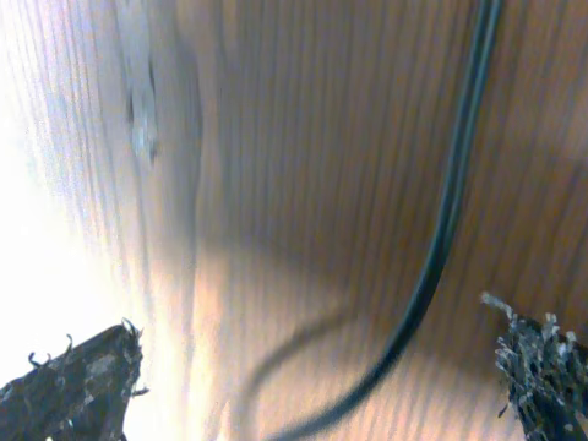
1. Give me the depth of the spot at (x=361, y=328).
4.7 inches.
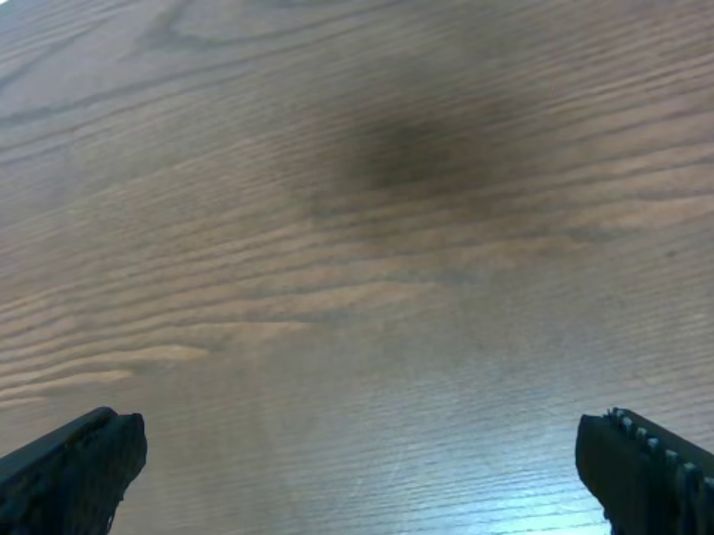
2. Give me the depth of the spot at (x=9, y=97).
16.0 inches.
